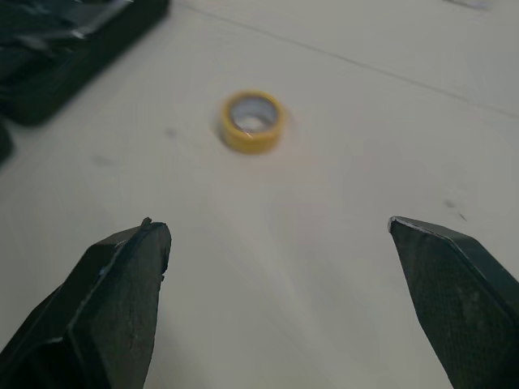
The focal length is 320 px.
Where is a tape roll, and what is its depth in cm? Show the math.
Pixel: (253, 115)
Endpoints: (222, 122), (284, 122)
Apparent size = 284 - 222 = 62 px
Actual size ≈ 4.4 cm
Distance = focal length × actual size / apparent size = 320 × 4.4 / 62 = 22.7 cm
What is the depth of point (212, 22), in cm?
30.4
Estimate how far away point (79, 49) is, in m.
0.24
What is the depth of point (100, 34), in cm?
25.2
